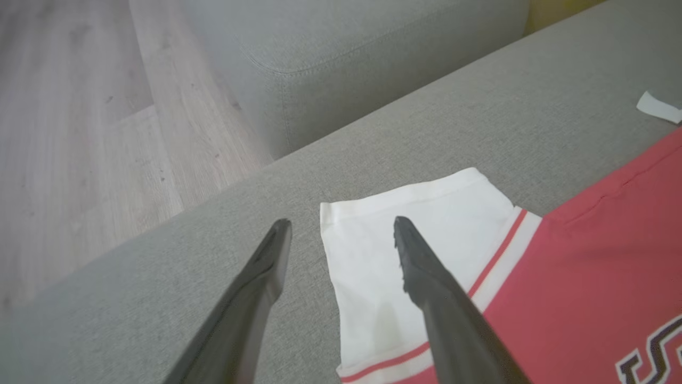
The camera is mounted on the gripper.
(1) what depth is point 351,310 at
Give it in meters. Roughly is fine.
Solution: 0.17 meters
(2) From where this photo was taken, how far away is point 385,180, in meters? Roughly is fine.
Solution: 0.22 meters
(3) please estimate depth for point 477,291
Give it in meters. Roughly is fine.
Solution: 0.16 meters
